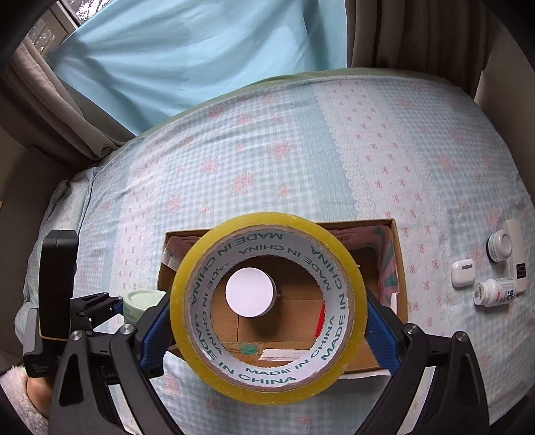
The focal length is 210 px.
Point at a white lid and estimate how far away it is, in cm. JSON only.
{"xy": [249, 291], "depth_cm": 26.8}
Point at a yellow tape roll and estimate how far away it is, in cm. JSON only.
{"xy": [187, 304], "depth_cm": 8.7}
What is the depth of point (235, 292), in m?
0.274
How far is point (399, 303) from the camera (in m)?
0.178
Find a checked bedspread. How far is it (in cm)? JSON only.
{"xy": [301, 151], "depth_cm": 39.4}
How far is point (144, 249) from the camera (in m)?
0.424
